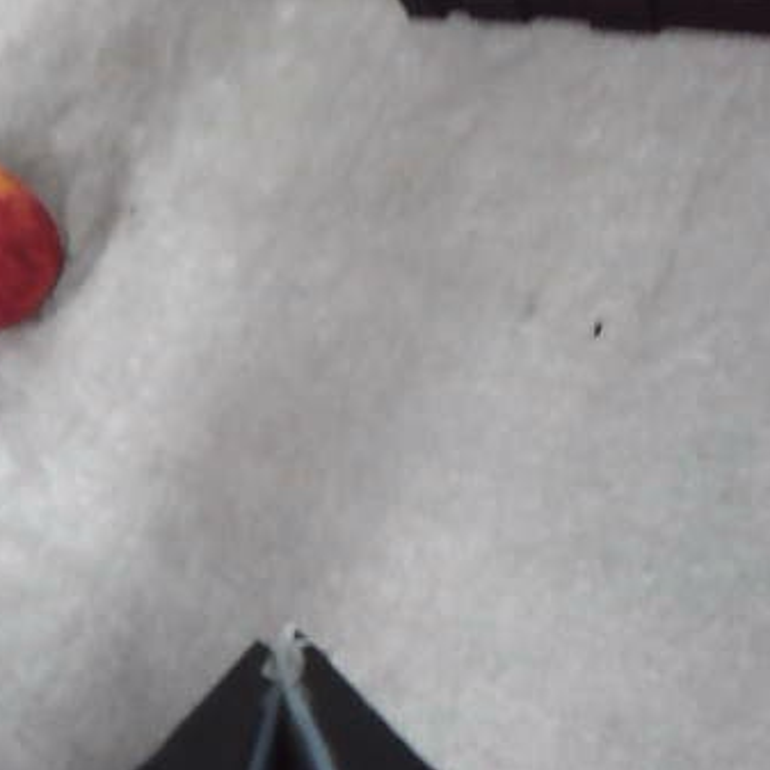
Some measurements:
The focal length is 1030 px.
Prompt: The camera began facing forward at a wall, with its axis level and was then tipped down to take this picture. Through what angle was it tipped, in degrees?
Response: 59

